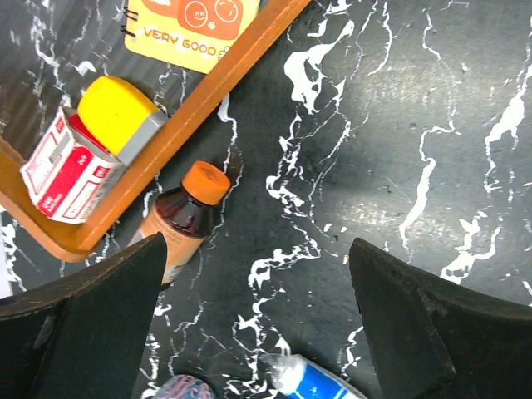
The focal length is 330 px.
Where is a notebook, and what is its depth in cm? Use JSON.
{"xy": [186, 30], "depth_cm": 20.1}
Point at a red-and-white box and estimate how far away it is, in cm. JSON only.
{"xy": [71, 171], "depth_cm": 22.3}
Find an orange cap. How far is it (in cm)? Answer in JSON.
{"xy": [206, 182], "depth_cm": 20.6}
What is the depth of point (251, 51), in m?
0.188
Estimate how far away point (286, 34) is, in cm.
20.5
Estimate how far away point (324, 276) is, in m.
0.248
